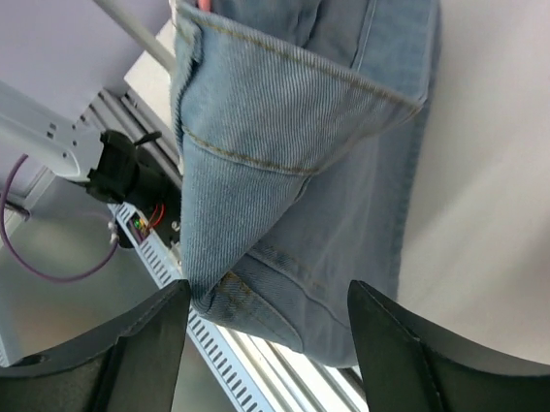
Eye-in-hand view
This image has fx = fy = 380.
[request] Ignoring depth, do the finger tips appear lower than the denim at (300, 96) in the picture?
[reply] yes
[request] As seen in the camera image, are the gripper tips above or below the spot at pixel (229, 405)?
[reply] above
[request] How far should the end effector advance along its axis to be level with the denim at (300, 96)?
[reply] 4.0 centimeters
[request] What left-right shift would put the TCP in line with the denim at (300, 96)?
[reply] right 1.1 centimeters
